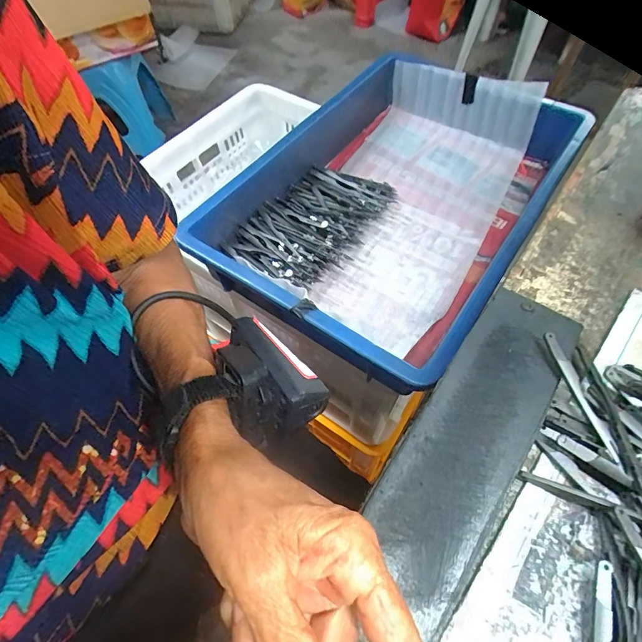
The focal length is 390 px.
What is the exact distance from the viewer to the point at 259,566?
136mm

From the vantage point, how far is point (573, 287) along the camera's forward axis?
0.29 meters

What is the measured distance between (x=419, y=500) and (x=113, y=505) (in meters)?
0.18

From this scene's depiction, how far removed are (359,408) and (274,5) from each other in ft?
6.02

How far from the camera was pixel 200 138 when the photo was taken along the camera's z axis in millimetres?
616

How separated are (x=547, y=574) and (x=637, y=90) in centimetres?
47.3

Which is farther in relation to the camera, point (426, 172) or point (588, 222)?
point (426, 172)

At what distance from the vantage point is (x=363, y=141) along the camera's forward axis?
22.07 inches

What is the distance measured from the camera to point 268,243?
1.353 ft

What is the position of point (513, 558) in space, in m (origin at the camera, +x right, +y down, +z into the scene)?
(0.101, 0.125, 0.204)

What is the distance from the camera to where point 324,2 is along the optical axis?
5.043 ft

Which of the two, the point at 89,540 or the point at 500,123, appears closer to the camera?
the point at 89,540

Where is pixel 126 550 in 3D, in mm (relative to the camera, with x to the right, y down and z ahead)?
(-133, 157, 267)

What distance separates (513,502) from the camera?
0.714ft

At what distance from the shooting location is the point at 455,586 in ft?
0.62

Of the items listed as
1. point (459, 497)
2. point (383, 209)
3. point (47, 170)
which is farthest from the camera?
point (383, 209)

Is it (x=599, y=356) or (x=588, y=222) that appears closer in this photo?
(x=599, y=356)

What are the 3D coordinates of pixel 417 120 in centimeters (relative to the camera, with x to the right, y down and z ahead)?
(14.1, -29.2, 56.7)

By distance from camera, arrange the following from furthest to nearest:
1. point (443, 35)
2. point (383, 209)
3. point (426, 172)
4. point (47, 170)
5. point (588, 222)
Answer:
point (443, 35) > point (426, 172) > point (383, 209) > point (588, 222) > point (47, 170)

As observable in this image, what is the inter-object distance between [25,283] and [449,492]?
23.9cm

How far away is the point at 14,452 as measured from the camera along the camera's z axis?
0.20m

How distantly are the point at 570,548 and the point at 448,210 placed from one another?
37.6 cm

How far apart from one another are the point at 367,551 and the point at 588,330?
0.22m
